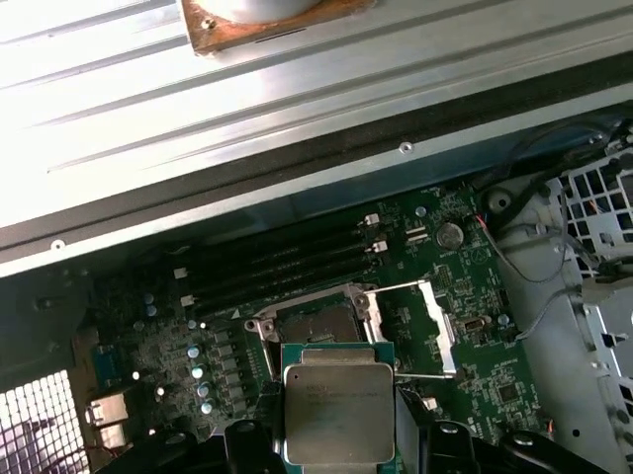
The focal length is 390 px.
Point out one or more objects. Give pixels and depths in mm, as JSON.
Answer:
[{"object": "cpu cover", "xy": [443, 332], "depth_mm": 289}]

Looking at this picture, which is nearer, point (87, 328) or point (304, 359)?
point (304, 359)

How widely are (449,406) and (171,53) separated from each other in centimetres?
35.7

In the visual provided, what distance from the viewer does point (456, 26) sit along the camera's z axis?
1.067 ft

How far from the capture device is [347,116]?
322 mm

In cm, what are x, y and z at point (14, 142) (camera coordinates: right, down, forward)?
(-25.2, -8.3, 32.3)

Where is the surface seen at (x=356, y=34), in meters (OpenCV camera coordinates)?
(0.034, -0.175, 0.327)

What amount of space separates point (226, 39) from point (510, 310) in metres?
0.31

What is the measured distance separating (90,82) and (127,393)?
0.25 metres

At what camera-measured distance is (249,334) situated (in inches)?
11.44

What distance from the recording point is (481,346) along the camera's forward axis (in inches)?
11.36

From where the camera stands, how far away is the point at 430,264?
29.4 cm

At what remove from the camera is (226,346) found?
28.4 cm

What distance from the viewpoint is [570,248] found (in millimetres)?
303

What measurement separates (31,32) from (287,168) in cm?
32.4

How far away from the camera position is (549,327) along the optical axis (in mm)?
304

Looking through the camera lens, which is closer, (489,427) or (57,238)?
(57,238)
